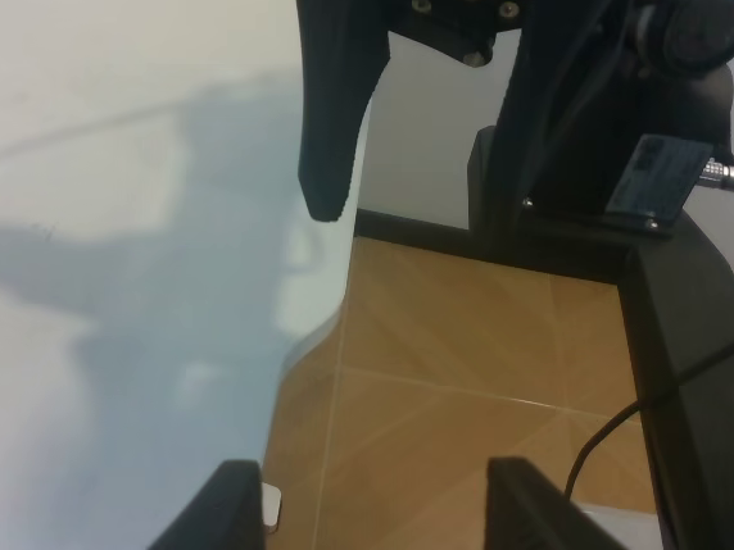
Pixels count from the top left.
I need the actual distance from the point at x=200, y=242 to the point at x=69, y=89, not the on-screen one. Give it in cm.
Answer:
15.3 cm
I need the actual distance from the point at x=93, y=500 to the point at x=624, y=289, not the on-screen one. Give it in cm.
Answer:
32.0 cm
I need the actual distance from the point at x=597, y=251 to the point at x=146, y=535, not the on-screen one. Give it in cm.
Answer:
30.8 cm
Work out how far the point at x=624, y=289 is from the camera's viewpoint. Give it in cm.
Answer:
47.2 cm
Give the depth of the point at x=146, y=535 relative to the camera. Give it in cm.
Answer:
29.6 cm
How much distance separates the camera from the point at x=597, y=251? Give it in cm.
Answer:
47.7 cm
Is it the point at x=69, y=89 or the point at x=200, y=242 that's closer to the camera?
Answer:
The point at x=200, y=242
